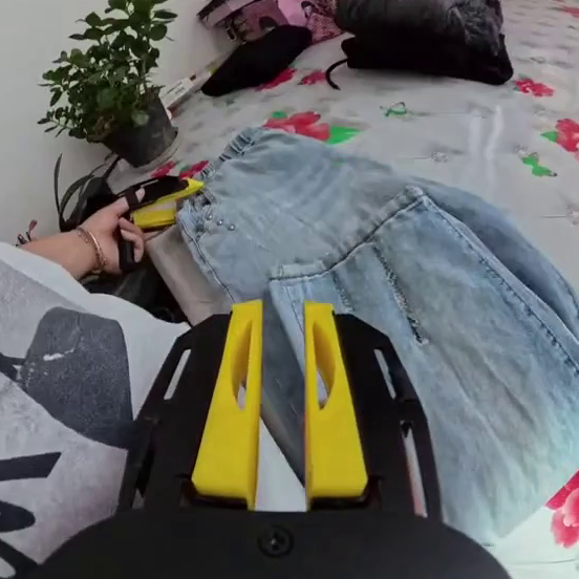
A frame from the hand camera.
Work out how far pixel (405, 111) is from the camera's viewpoint. Answer: 46.0 cm
Can you tell how far the potted plant at (111, 79) is from the camera? Answer: 49.8 cm
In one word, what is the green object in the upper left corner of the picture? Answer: Plant
Looking at this photo, what's the depth of pixel (381, 101)? Answer: 50.4 cm
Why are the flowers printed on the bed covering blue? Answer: They are red, not blue.
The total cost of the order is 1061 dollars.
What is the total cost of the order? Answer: The total cost of the order is 1061 dollars.
Pick the farther one: pixel (460, 152) or pixel (351, 107). Answer: pixel (351, 107)
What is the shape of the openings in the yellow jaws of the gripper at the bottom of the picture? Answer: The openings are elongated and rounded, resembling a teardrop.
